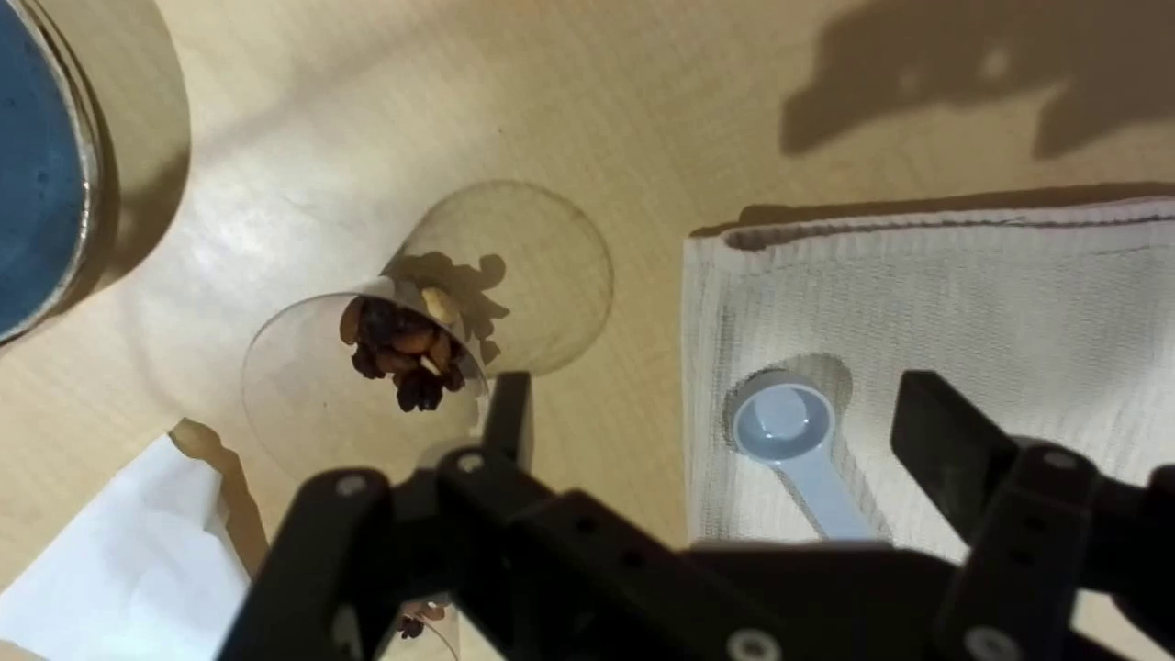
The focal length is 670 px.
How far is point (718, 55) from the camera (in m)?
0.254
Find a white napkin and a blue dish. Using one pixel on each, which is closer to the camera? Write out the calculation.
White napkin: at (128, 593), depth ≈ 35.4 cm
Blue dish: at (42, 163), depth ≈ 26.7 cm
Depths: 26.7 < 35.4
Closer: blue dish
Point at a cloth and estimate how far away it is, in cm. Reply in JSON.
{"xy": [1010, 299], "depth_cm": 28.0}
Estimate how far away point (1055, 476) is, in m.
0.111
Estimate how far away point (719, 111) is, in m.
0.263
